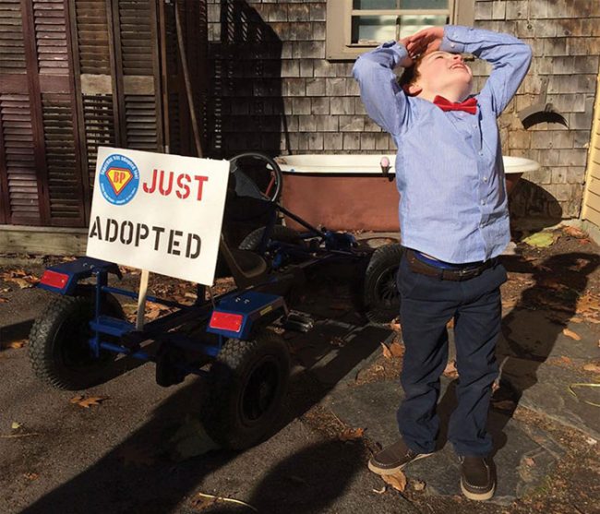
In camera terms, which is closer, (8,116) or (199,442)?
(199,442)

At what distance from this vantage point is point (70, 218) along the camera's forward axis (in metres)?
6.77

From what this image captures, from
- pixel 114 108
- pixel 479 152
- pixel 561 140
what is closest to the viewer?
pixel 479 152

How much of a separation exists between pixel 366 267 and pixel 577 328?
1672 mm

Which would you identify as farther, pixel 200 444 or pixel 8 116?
pixel 8 116

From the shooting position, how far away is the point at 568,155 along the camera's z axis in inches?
323

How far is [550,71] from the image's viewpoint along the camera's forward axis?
7969 mm

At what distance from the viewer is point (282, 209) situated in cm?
499

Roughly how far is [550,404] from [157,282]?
3550 mm

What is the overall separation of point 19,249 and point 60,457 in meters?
3.86

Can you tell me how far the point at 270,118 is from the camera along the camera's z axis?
27.3ft

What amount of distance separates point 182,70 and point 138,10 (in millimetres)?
864

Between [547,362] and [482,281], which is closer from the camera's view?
[482,281]

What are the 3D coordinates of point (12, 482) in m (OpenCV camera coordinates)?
(-1.34, 1.05, 3.22)

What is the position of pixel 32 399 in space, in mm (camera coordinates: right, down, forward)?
(-1564, 832, 4039)

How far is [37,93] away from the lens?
650 cm

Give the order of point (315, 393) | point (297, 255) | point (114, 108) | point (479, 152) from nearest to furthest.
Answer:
point (479, 152) → point (315, 393) → point (297, 255) → point (114, 108)

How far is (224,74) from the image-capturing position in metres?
8.23

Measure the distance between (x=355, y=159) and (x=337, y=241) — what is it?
2729mm

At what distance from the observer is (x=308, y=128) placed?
8.35m

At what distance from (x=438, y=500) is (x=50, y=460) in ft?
6.19

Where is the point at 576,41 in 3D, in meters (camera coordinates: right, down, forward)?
(3.15, -2.45, 7.86)

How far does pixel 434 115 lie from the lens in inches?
114
